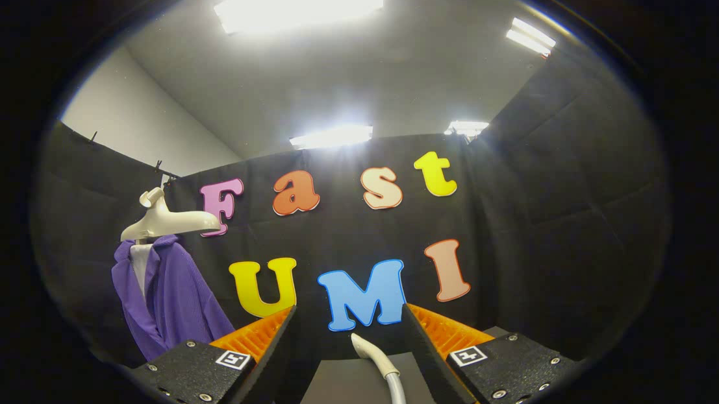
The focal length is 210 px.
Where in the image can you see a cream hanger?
[169, 223]

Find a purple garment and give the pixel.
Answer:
(169, 299)

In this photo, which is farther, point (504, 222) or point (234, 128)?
point (234, 128)

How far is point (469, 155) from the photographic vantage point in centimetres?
94.0

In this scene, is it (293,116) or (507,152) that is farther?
(293,116)

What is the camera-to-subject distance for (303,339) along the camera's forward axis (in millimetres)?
671

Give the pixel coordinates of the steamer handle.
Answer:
(374, 355)

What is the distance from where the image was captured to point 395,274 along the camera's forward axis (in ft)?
2.546

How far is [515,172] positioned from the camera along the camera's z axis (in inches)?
25.82

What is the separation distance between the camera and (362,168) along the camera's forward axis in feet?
3.227

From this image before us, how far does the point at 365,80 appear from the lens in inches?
73.78

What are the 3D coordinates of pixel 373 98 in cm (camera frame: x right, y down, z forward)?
(16.7, -136.6, 216.7)

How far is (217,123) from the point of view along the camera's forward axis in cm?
205.0

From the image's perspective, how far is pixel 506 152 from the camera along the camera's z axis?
27.39 inches

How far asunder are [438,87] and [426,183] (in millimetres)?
1851

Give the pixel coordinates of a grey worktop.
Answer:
(349,390)

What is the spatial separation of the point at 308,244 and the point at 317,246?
3.9 cm

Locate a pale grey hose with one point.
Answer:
(397, 403)

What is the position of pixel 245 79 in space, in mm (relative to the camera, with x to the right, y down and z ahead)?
(-1095, -1437, 1553)

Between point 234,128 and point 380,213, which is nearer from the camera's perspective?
point 380,213

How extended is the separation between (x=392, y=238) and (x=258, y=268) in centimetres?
58.9

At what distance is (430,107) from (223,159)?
2.791 metres
